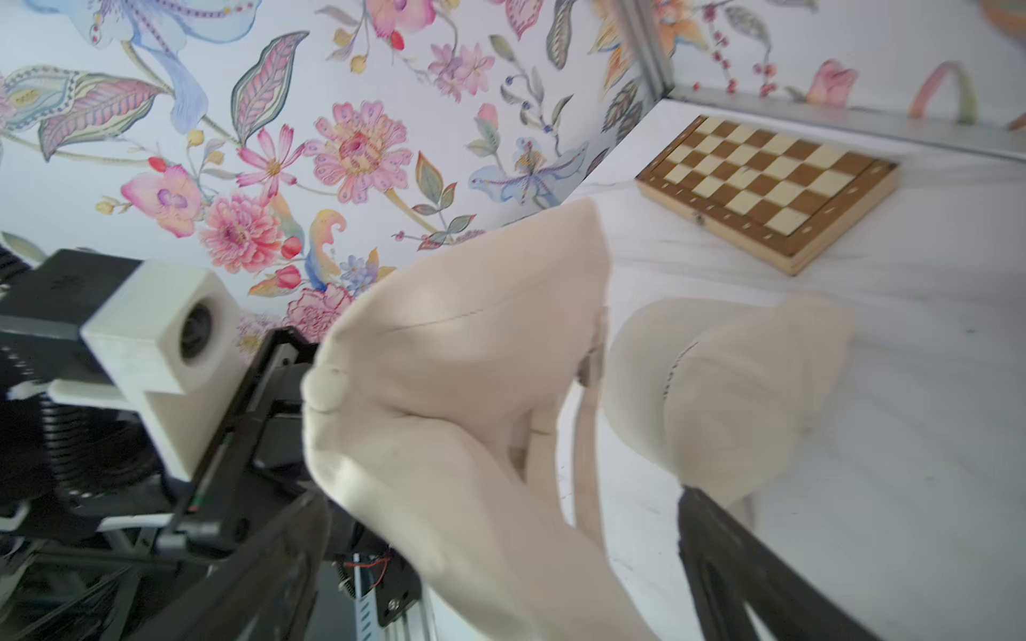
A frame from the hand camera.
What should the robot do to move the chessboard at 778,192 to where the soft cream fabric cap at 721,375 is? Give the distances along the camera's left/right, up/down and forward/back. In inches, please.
5.0 to the left, then 6.3 down, then 4.3 back
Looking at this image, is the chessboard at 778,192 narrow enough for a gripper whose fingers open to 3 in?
No
